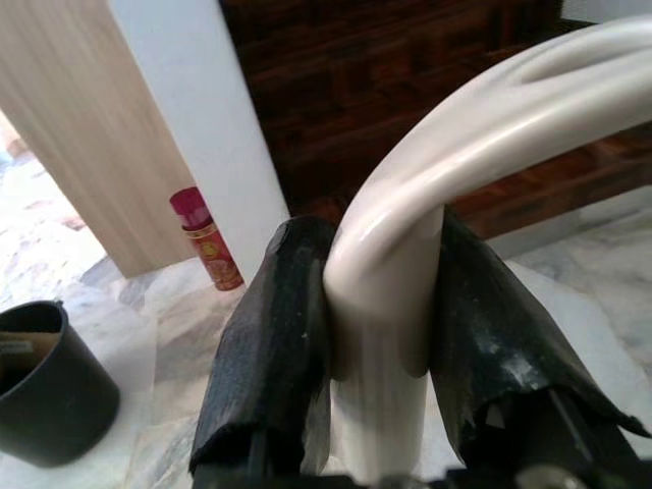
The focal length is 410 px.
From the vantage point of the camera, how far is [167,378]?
935mm

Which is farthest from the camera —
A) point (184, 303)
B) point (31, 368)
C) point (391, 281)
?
point (184, 303)

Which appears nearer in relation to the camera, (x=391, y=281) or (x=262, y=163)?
(x=391, y=281)

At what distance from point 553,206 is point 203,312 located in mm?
878

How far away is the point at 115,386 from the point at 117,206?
0.470m

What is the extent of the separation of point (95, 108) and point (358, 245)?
1.094 m

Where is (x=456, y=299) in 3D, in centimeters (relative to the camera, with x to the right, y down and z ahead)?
(2.0, 0.9, 6.2)

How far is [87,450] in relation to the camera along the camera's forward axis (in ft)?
2.789

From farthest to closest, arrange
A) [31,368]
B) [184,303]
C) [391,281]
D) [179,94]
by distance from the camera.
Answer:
1. [184,303]
2. [31,368]
3. [179,94]
4. [391,281]

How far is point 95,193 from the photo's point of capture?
3.540ft

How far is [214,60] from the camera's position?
0.582 meters

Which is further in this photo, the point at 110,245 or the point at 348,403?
the point at 110,245

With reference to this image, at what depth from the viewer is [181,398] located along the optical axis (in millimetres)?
889

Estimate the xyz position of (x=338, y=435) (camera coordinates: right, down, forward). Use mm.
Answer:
(3, 42, 89)

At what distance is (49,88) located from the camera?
91.8 cm

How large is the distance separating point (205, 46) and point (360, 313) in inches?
23.66

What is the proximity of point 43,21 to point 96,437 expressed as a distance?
0.867 m

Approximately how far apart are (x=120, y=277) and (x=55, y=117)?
514 mm

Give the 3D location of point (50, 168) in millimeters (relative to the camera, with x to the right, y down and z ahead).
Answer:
(-682, -175, 1018)

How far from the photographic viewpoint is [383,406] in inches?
3.26

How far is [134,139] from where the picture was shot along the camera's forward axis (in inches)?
40.10

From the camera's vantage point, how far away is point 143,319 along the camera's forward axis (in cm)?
110.2
